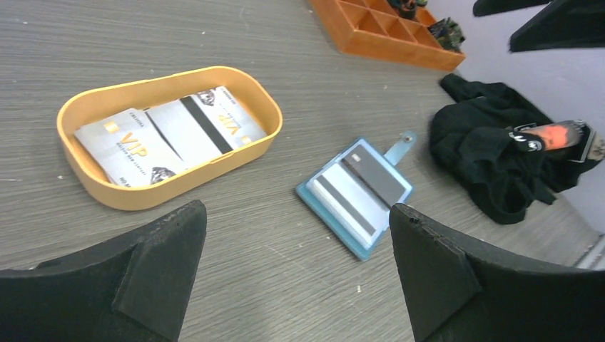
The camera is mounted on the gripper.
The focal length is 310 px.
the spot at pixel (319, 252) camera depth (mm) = 306
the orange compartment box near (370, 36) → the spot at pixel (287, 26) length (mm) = 145
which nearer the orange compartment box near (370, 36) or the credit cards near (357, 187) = credit cards
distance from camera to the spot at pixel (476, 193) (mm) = 463
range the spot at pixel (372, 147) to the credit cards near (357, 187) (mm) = 83
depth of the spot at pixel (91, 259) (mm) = 78
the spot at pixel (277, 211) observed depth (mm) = 311
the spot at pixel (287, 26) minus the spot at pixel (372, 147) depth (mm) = 100
